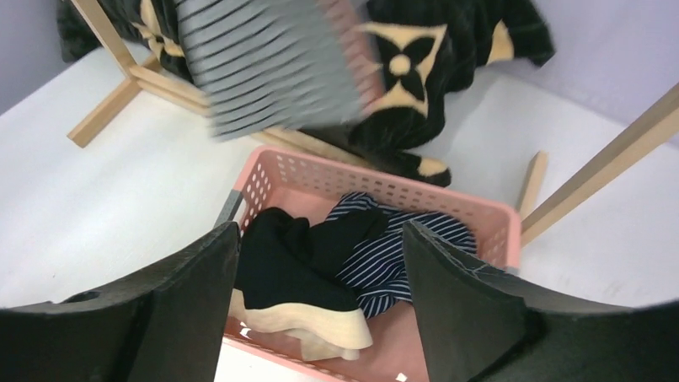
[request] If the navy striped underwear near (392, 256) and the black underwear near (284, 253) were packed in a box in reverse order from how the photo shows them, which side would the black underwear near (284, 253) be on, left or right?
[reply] right
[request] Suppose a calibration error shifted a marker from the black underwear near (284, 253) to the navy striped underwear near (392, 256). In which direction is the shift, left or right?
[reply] right
